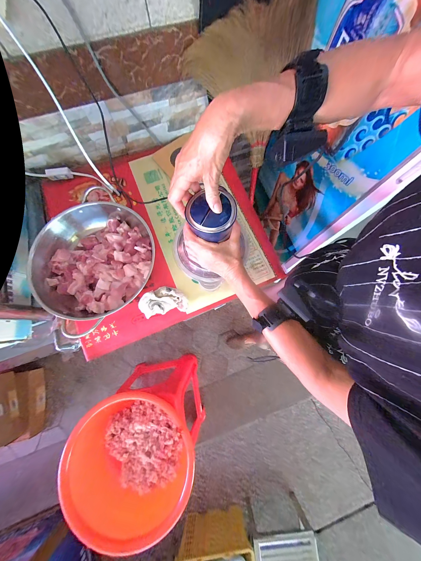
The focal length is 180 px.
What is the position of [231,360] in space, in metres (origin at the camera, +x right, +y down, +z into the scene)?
(0.125, 0.486, 1.107)

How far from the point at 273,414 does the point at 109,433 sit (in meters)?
0.882

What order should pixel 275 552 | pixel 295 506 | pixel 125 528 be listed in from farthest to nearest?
pixel 295 506 > pixel 275 552 > pixel 125 528

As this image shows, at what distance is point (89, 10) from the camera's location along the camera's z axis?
34.8 centimetres

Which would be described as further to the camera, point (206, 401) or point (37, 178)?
point (206, 401)

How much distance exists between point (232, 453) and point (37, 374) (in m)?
1.186

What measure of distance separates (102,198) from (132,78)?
0.310 metres

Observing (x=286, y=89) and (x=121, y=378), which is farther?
(x=121, y=378)

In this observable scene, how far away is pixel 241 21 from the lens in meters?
0.403

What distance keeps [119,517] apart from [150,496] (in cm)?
9.3

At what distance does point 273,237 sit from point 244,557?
138.0 centimetres

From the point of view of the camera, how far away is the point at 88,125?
509 millimetres

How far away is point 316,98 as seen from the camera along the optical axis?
0.211 m

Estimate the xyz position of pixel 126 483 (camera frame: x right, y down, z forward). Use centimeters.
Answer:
(-27.5, 66.7, 59.8)

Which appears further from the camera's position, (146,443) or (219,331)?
(219,331)

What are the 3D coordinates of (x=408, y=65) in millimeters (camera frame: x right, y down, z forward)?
(205, -222, 189)

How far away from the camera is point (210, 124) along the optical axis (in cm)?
20.2

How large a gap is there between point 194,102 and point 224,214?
46.7 cm

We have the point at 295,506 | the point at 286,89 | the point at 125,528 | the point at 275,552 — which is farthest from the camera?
the point at 295,506

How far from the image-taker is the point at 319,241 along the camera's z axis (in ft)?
2.123

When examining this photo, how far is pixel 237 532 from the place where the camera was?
32.79 inches

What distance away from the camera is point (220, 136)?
207mm

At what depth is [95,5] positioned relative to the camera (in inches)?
13.57
